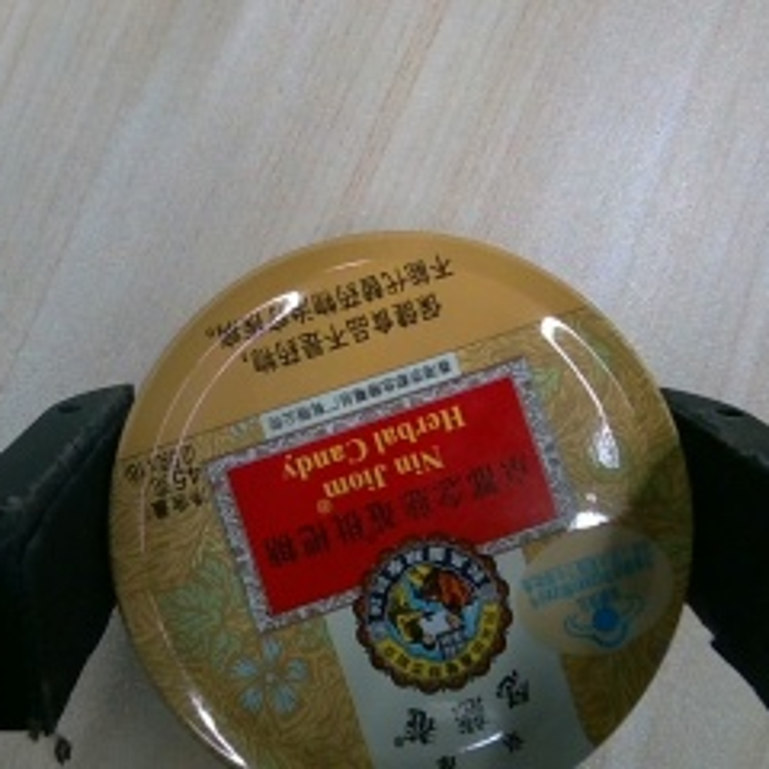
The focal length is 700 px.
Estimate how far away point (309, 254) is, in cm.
8.2
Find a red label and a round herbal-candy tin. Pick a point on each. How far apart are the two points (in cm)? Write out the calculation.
Red label: at (427, 472), depth ≈ 8.4 cm
Round herbal-candy tin: at (398, 517), depth ≈ 8.4 cm
Gap in the image plane ≈ 0.6 cm
Depth gap = 8.4 − 8.4 = 0.0 cm
Straight-line distance = √(gap in the image plane² + depth gap²) = √(0.6² + 0.0²) = 0.6 cm
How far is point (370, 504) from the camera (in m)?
0.084
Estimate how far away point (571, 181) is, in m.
0.112
